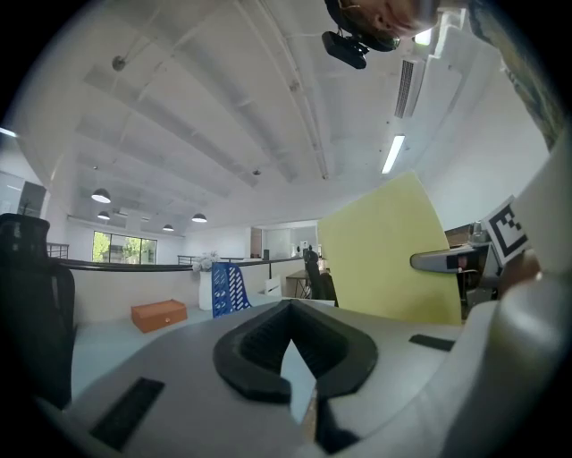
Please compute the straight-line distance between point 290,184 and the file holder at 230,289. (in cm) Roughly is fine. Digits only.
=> 416
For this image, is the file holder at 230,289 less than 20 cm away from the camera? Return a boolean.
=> false
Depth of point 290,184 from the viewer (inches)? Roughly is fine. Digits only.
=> 169
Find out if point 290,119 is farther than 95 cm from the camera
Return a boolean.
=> true
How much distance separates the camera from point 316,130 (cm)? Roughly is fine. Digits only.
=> 211
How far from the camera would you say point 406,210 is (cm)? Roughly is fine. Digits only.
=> 20
